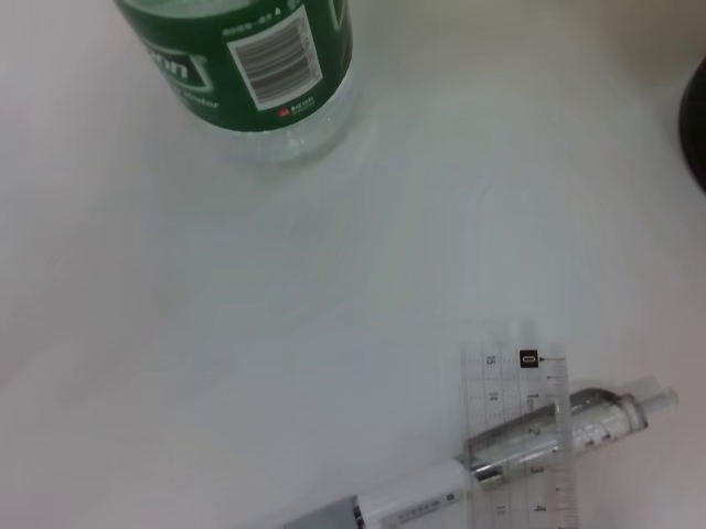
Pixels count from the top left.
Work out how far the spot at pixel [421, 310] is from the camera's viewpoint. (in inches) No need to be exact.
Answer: Roughly 8 inches.
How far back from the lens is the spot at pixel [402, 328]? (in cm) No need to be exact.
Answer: Roughly 21 centimeters.
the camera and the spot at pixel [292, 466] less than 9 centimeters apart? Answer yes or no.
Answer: No.
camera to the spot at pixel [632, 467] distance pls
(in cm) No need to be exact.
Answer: Roughly 19 centimeters.
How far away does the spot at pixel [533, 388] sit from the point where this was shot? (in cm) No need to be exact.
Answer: Roughly 20 centimeters.
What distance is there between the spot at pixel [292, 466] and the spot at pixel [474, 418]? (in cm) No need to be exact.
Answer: Roughly 6 centimeters.
